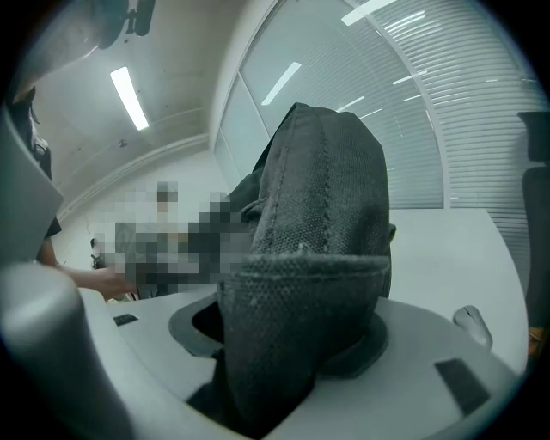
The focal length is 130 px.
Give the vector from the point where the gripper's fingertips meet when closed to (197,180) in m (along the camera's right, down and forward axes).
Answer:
(-1.863, -0.961, 2.647)

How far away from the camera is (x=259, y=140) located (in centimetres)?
124.1

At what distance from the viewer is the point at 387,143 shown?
1.484ft

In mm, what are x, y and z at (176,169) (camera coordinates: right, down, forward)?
(-2304, -1126, 2486)

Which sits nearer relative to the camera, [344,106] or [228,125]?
[344,106]

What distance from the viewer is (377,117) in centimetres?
42.3

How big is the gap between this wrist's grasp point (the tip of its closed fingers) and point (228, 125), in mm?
2189

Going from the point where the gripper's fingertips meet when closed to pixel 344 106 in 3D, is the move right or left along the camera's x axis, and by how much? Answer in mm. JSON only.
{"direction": "right", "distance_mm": 370}

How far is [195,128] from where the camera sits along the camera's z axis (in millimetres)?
2269

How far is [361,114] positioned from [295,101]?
473 millimetres

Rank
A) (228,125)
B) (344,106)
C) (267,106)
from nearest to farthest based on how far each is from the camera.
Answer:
(344,106) → (267,106) → (228,125)

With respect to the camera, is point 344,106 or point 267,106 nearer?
point 344,106

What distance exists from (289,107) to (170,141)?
274.0 centimetres

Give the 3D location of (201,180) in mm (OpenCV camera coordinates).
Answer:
(-1778, -892, 2802)

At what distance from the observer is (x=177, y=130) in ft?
6.629

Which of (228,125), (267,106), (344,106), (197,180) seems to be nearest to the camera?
(344,106)

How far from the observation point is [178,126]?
1983 millimetres

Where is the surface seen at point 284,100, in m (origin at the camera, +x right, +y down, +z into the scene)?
(0.061, -0.872, 0.771)

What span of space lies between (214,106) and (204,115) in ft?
2.354

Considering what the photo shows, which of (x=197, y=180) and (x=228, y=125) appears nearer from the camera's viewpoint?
(x=228, y=125)

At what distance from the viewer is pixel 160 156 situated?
81.17 inches

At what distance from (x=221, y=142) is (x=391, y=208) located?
2.630 meters

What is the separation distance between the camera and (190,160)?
264.1cm

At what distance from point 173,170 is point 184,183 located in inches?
16.77

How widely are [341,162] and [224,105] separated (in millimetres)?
2164

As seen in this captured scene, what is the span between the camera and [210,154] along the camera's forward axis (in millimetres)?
2868
